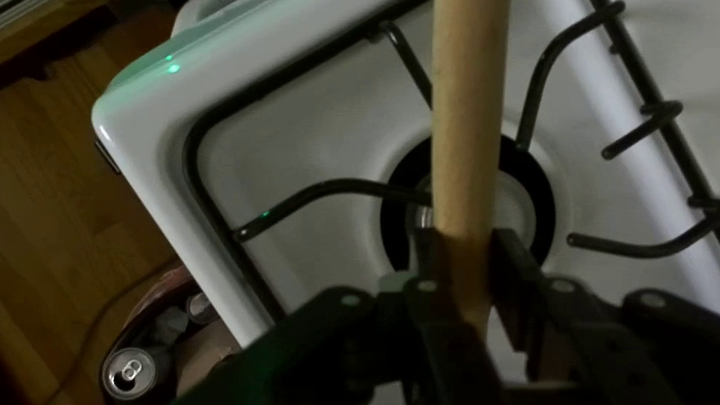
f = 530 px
Camera-to-spoon at 470,109 range? (in m) Tell me briefly.

Depth: 0.142 metres.

Please report the distance between the lens and the point at 289,80. (in m) Tell me briefly.

Estimated at 0.255 metres.

What depth would a depth sensor at the camera report for the point at 652,152? (in m) Tell me briefly.

Roughly 0.297 metres from the viewpoint.

So how far away from us is the point at 447,321 in this picture? (in m) Tell me briefly.

It's roughly 0.107 metres from the lens.

Which one is deeper in the image, the point at 705,292 or the point at 125,281? Tell me briefly.

The point at 125,281 is deeper.

